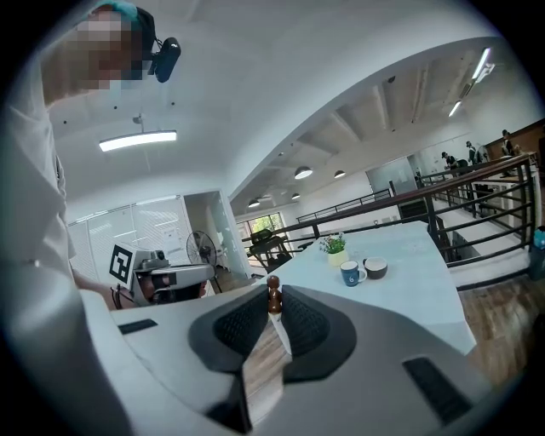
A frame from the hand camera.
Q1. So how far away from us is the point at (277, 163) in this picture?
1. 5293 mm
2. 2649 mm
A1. 1.

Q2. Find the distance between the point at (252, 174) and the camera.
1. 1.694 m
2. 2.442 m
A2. 2.

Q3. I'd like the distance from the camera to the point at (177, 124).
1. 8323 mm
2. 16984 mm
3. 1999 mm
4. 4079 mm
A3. 3.

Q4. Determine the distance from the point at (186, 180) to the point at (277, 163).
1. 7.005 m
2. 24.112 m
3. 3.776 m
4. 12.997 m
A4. 3.

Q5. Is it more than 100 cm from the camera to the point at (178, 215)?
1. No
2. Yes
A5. 2.

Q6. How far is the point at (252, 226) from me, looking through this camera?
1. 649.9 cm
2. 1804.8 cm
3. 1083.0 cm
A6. 1.

